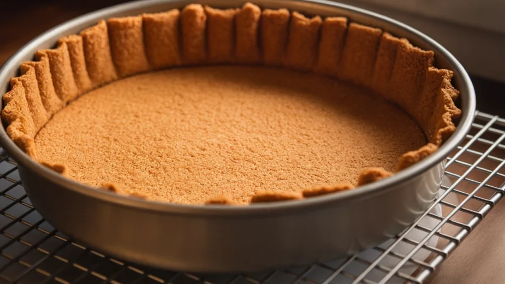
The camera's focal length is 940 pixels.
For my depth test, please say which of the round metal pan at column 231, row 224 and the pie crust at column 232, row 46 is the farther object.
The pie crust is the more distant one.
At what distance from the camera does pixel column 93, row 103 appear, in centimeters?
The depth is 54.6 cm.
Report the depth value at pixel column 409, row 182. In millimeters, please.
About 409 mm from the camera.
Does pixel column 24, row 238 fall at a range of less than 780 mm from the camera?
yes
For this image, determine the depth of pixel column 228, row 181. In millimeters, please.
I'd say 472 mm.
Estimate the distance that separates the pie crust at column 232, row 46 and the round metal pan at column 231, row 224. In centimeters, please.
I'd say 22.2 cm.
